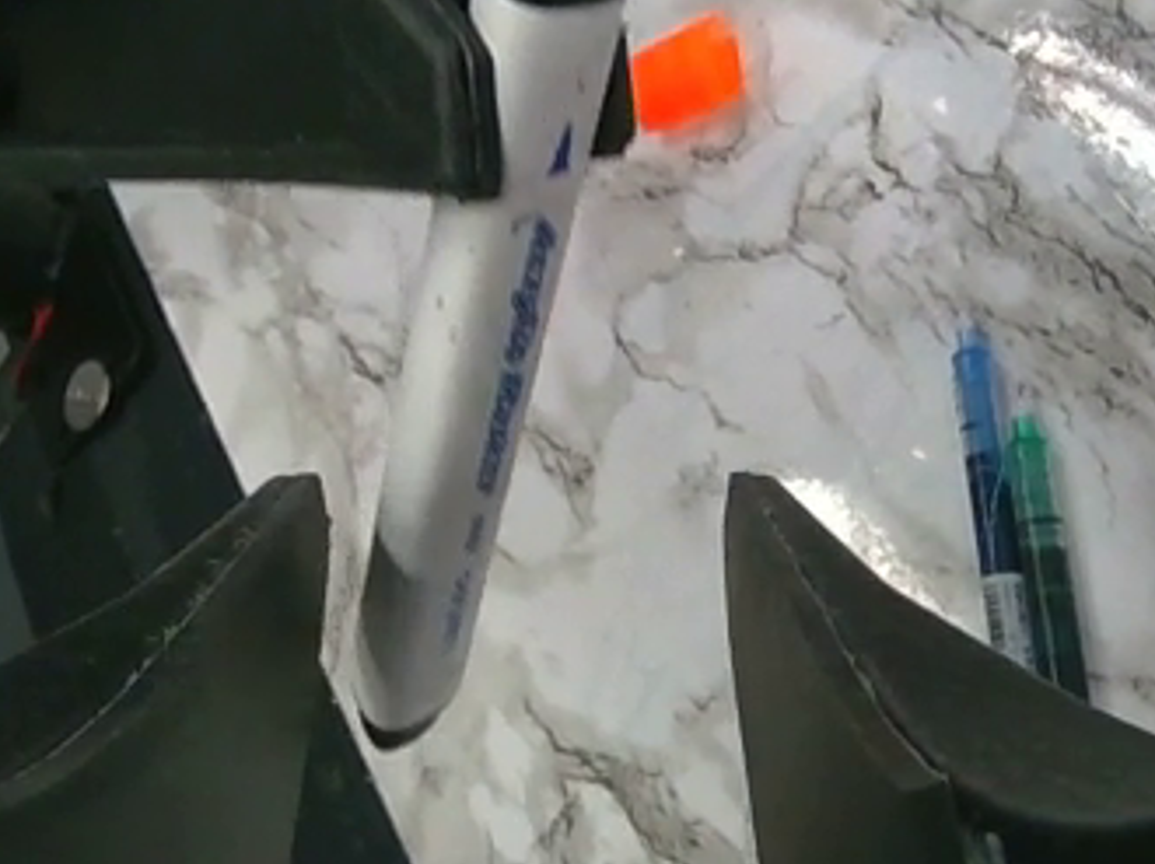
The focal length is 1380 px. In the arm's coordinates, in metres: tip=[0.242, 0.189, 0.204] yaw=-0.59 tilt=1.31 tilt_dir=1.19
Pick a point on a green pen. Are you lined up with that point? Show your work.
Green pen: at (1048, 571)
Where the gripper would land if lowered straight down: (523, 507)
Offset right in the image ≈ -0.006 m, ignoring height (the point only appears right of the landing spot because of the viewpoint)
Offset up in the image ≈ 0.020 m, ignoring height (the point only appears below the landing spot because of the viewpoint)
Image right, in the arm's axes = (cos(yaw), sin(yaw)) = (cos(-0.59), sin(-0.59)) = (0.831, -0.556)
Image up, in the arm's axes = (-sin(yaw), cos(yaw)) = (0.556, 0.831)
Move = offset right × image right + offset up × image up = -0.006 × (0.831, -0.556) + 0.020 × (0.556, 0.831) = (0.006, 0.020) m
New position = tip + move = (0.242, 0.189) + (0.006, 0.020) = (0.248, 0.209) m
Distance to move = √(0.006² + 0.020²) = 0.021 m
Lined up (within 0.02 m)? 0.021 ≥ 0.02, so no
